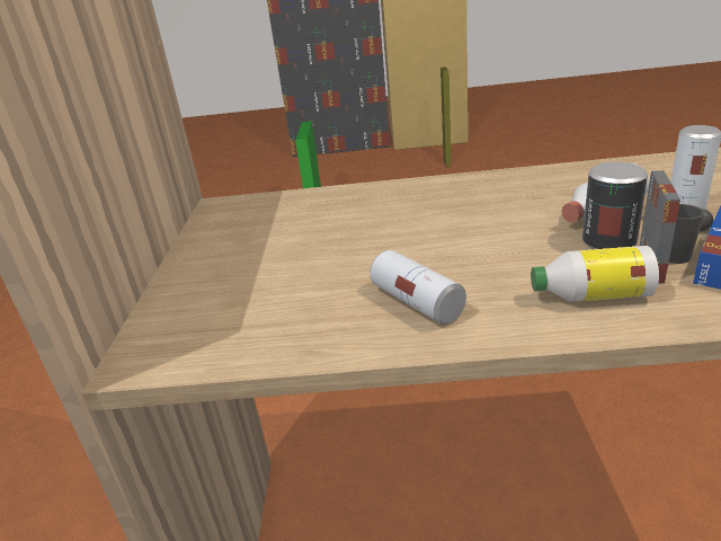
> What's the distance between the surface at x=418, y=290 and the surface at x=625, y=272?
about 243 mm
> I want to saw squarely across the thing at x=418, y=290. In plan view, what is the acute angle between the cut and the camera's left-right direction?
about 33°
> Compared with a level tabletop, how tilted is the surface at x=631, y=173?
about 1°
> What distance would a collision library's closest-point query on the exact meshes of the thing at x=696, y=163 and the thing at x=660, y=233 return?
about 105 mm
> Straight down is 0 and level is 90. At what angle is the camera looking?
about 60°
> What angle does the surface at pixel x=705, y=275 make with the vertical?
about 0°
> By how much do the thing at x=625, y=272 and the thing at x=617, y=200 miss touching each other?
about 70 mm
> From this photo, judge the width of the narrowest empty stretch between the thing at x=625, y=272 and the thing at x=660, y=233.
about 17 mm
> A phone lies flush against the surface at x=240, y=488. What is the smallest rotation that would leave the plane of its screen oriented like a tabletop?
about 90°
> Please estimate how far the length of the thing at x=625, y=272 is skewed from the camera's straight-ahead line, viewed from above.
about 85°
